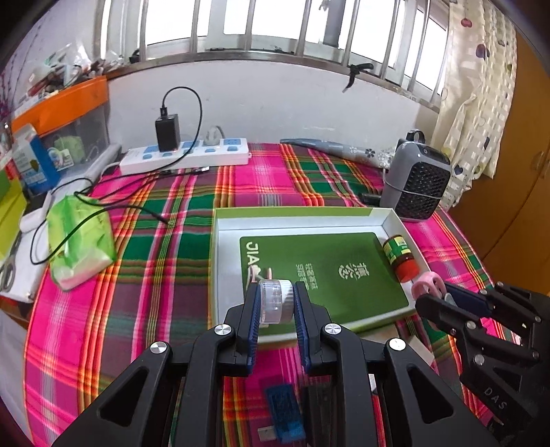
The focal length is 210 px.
(1) Is it the blue USB stick at (284, 413) or the green box at (296, 211) that's closer to the camera?
Solution: the blue USB stick
(2) Point (386, 257) and point (312, 174): which is further from the camera?
Solution: point (312, 174)
(3) In terms of depth, which comes first from the camera: the white power strip at (188, 159) or point (226, 350)?
Solution: point (226, 350)
